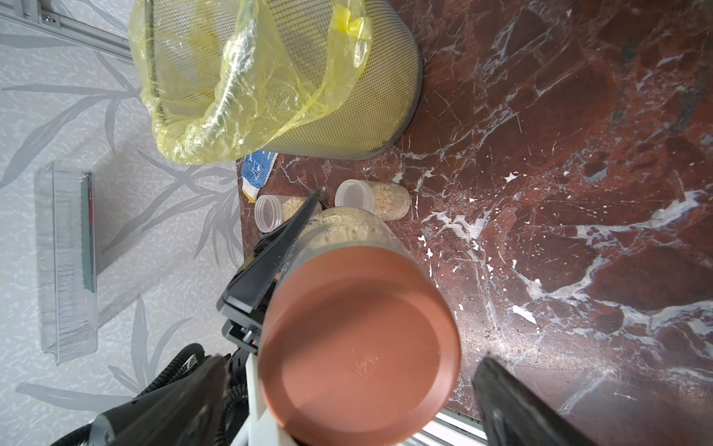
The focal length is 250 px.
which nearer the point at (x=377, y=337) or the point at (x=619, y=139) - The point at (x=377, y=337)
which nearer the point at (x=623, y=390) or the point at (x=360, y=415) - The point at (x=360, y=415)
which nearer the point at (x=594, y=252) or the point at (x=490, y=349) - The point at (x=594, y=252)
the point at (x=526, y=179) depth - 301 millimeters
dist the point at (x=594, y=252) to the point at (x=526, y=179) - 98 millimeters
